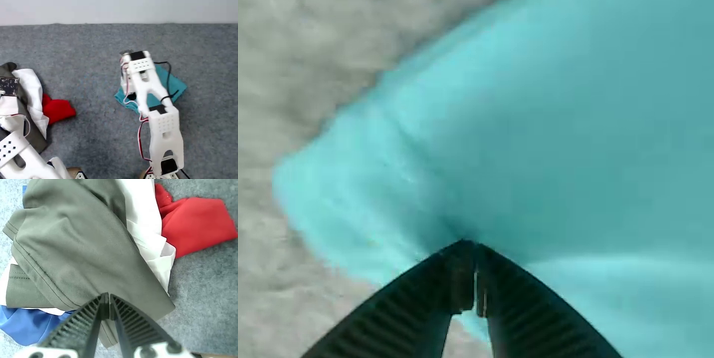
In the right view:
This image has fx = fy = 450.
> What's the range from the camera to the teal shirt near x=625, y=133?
11.8 centimeters
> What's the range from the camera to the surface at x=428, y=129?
12.3 centimeters
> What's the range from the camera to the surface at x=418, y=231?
14.0 centimeters
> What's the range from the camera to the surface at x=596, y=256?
14.1 centimeters
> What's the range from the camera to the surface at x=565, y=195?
13.0 centimeters
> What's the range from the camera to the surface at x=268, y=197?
13.9 centimeters
